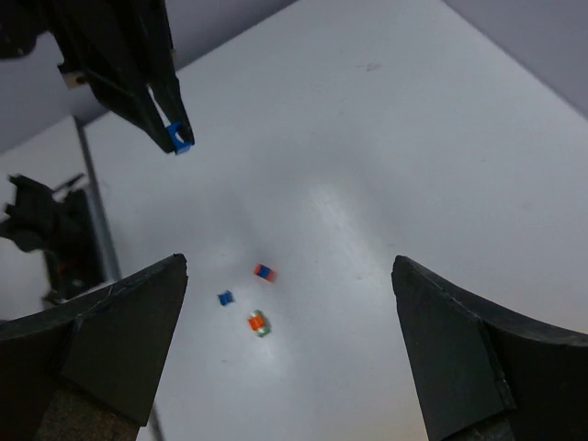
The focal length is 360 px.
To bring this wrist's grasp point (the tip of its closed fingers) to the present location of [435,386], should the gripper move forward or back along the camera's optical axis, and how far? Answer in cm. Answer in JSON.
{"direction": "back", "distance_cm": 4.8}

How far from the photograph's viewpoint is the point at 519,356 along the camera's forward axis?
6.1cm

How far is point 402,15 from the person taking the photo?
2.086 ft

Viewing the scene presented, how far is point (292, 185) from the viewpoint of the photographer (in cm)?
55.4

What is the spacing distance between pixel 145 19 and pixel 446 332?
8.98 inches

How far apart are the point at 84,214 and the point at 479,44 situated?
27.92 inches

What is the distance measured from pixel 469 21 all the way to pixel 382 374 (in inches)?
22.38

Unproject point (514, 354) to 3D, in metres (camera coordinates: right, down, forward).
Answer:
(0.038, 0.024, 0.063)

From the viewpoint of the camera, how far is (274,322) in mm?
480

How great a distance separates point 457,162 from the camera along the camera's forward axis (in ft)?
1.655

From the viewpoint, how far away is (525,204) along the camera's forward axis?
459mm

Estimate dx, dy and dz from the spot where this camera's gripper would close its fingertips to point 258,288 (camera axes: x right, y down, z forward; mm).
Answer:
(-54, 79, 354)

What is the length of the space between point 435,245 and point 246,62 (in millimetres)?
484

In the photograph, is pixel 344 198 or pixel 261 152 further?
pixel 261 152

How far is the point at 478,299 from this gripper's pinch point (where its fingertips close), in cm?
7.5

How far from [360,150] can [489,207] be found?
19.7 centimetres

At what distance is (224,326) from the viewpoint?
0.494 meters

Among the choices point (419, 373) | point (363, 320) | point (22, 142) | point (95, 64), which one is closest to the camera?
point (419, 373)

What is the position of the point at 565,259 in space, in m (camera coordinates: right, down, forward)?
(0.314, 0.048, 0.424)

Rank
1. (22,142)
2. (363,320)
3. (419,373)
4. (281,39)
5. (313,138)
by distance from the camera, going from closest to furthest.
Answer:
(419,373), (363,320), (313,138), (281,39), (22,142)

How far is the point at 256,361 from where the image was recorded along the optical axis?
0.466 metres

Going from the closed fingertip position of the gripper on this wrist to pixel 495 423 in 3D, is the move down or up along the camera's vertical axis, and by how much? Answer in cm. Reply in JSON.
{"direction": "down", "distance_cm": 2.3}

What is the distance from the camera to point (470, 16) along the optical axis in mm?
587

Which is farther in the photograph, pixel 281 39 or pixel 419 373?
pixel 281 39

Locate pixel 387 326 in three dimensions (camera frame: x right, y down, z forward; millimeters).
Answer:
(106, 133, 444)

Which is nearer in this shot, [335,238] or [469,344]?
[469,344]

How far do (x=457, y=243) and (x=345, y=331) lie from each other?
0.599ft
